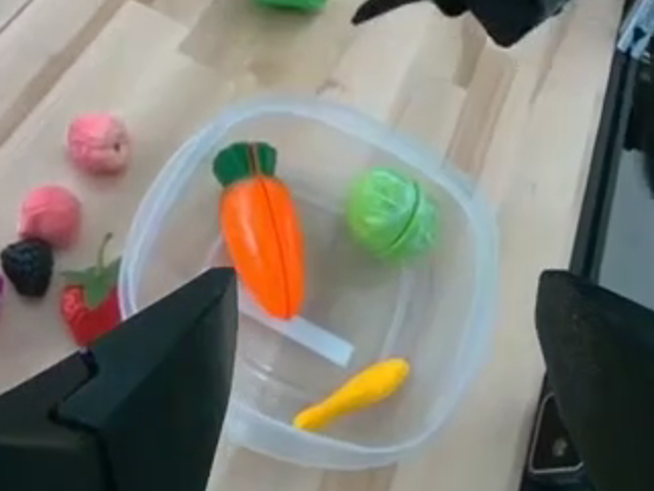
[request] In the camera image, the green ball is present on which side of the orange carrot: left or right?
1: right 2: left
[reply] 1: right
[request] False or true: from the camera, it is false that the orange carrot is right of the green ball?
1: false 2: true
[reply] 2: true
